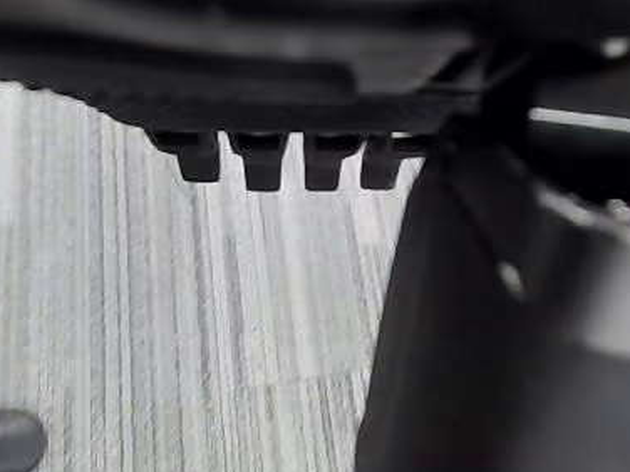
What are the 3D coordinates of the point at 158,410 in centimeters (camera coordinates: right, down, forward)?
(-16.1, 18.0, 51.4)

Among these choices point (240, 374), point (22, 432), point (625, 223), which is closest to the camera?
point (625, 223)

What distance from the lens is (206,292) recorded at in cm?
55.5

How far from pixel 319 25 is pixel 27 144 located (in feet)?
1.88

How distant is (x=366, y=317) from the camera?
2.028ft

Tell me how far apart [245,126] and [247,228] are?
51.7 cm

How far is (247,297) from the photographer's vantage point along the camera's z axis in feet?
1.87

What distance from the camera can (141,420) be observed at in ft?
1.66

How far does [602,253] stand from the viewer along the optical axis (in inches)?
1.66

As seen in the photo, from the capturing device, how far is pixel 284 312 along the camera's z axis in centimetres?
58.3

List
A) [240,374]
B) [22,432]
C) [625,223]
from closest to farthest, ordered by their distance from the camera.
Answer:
[625,223] < [22,432] < [240,374]

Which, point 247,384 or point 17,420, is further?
point 247,384

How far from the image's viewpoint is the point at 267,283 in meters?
0.58

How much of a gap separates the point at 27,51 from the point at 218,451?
1.749 feet

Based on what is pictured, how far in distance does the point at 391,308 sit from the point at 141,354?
0.50 m

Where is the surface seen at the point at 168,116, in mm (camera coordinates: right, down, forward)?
(-21, -17, 70)

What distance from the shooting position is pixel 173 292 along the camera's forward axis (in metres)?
0.54

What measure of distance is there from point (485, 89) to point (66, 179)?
55.5 cm

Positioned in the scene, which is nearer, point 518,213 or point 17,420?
point 518,213

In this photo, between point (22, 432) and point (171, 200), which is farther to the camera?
point (171, 200)

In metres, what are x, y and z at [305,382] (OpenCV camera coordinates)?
(-0.011, 0.168, 0.574)

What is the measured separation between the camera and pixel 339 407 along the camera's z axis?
1.913 feet

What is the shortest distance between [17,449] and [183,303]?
0.20 m
